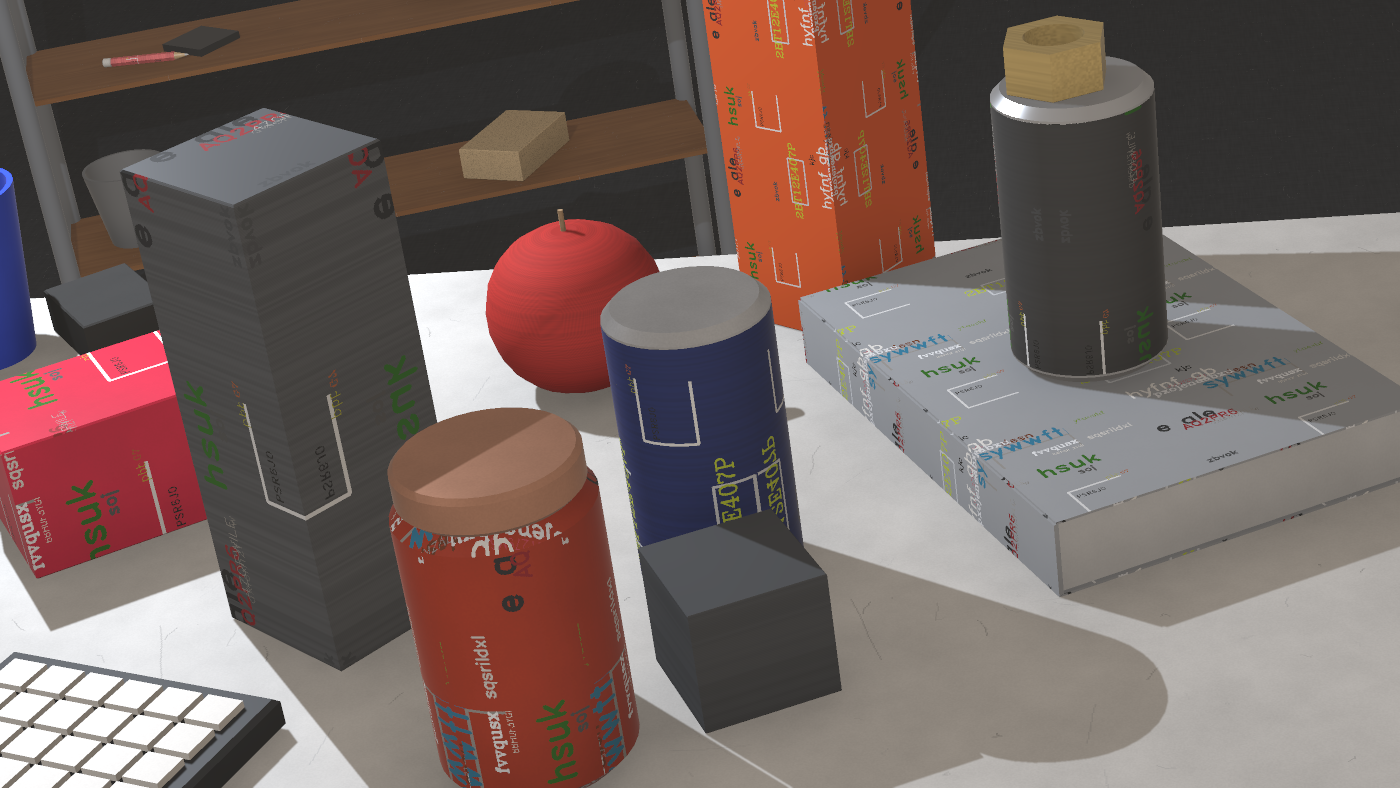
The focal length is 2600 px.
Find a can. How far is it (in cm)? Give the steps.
Pixel: (699, 401)
Edges: (680, 268), (713, 524)
Size in pixels = √((713 - 680)² + (524 - 268)²) = 258 px
Actual size ≈ 10.0 cm
Distance from the camera = focal length × actual size / size in pixels = 2600 × 10.0 / 258 = 100.8 cm
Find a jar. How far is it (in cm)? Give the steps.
Pixel: (512, 600)
Edges: (410, 619), (615, 584)
Size in pixels = √((615 - 410)² + (619 - 584)²) = 208 px
Actual size ≈ 7.2 cm
Distance from the camera = focal length × actual size / size in pixels = 2600 × 7.2 / 208 = 90.0 cm
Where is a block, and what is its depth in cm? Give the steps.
Pixel: (740, 619)
Edges: (714, 525), (769, 712)
Size in pixels = √((769 - 714)² + (712 - 525)²) = 195 px
Actual size ≈ 7.4 cm
Distance from the camera = focal length × actual size / size in pixels = 2600 × 7.4 / 195 = 98.7 cm
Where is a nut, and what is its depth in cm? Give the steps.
Pixel: (1055, 59)
Edges: (1004, 62), (1105, 56)
Size in pixels = √((1105 - 1004)² + (62 - 56)²) = 101 px
Actual size ≈ 4.0 cm
Distance from the camera = focal length × actual size / size in pixels = 2600 × 4.0 / 101 = 103.0 cm
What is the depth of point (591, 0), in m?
3.701
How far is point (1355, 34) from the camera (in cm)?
319.6
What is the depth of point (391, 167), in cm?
270.4
